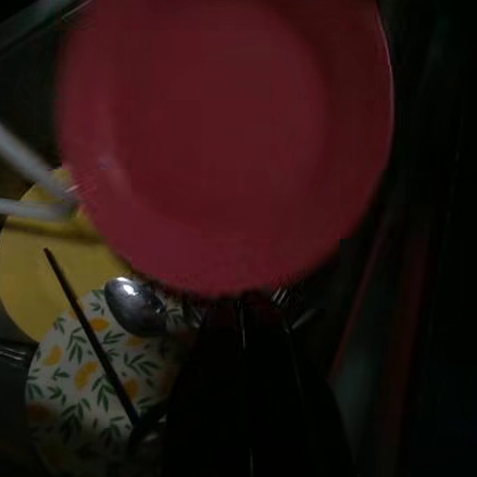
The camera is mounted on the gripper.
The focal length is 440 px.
Imagine arms parked at each side of the frame. Which arm, left or right, would need to stretch more to reach the yellow plate at [33, 298]?
right

For someone facing the lens head-on, which arm, right or left, would have to reach across their body to touch the yellow plate at [33, 298]?
left

